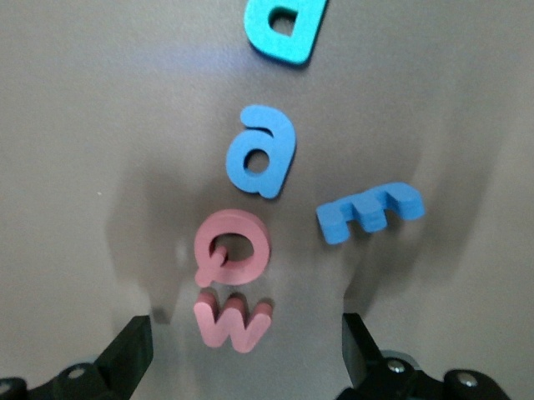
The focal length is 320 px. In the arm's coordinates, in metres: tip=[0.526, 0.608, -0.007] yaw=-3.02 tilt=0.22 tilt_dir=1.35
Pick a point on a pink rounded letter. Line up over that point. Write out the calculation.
Pink rounded letter: at (231, 247)
Where the gripper would land: (247, 318)
Gap right in the picture: about -0.005 m
Gap up in the picture: about 0.045 m
Picture right, in the arm's axes = (cos(yaw), sin(yaw)) = (cos(-3.02), sin(-3.02)) = (-0.993, -0.121)
Picture up, in the arm's axes = (-sin(yaw), cos(yaw)) = (0.121, -0.993)
Move = gap right * picture right + gap up * picture up = -0.005 * (-0.993, -0.121) + 0.045 * (0.121, -0.993) = (0.010, -0.044) m
Target = tip + move = (0.526, 0.608) + (0.010, -0.044) = (0.536, 0.564) m
Length of the move = sqrt(0.010^2 + (-0.044)^2) = 0.045 m
Lined up already (within 0.02 m)? 0.045 >= 0.02, so no
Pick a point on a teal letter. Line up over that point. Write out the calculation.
Teal letter: at (284, 26)
Where the gripper would land: (247, 318)
Gap right in the picture: about 0.019 m
Gap up in the picture: about 0.132 m
Picture right, in the arm's axes = (cos(yaw), sin(yaw)) = (cos(-3.02), sin(-3.02)) = (-0.993, -0.121)
Picture up, in the arm's axes = (-sin(yaw), cos(yaw)) = (0.121, -0.993)
Move = gap right * picture right + gap up * picture up = 0.019 * (-0.993, -0.121) + 0.132 * (0.121, -0.993) = (-0.003, -0.133) m
Target = tip + move = (0.526, 0.608) + (-0.003, -0.133) = (0.523, 0.475) m
Length of the move = sqrt((-0.003)^2 + (-0.133)^2) = 0.133 m
Lined up already (within 0.02 m)? 0.133 >= 0.02, so no
